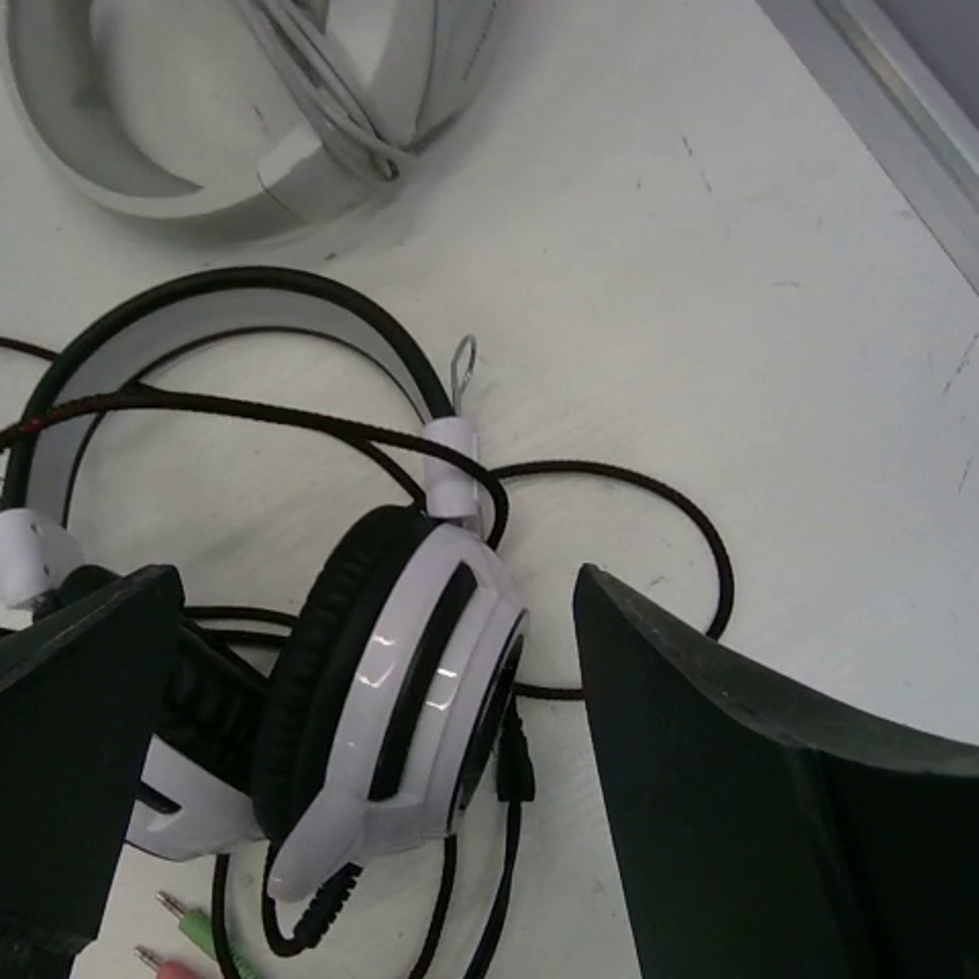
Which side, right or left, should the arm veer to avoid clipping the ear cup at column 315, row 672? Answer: Right.
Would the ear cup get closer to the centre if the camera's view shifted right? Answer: No.
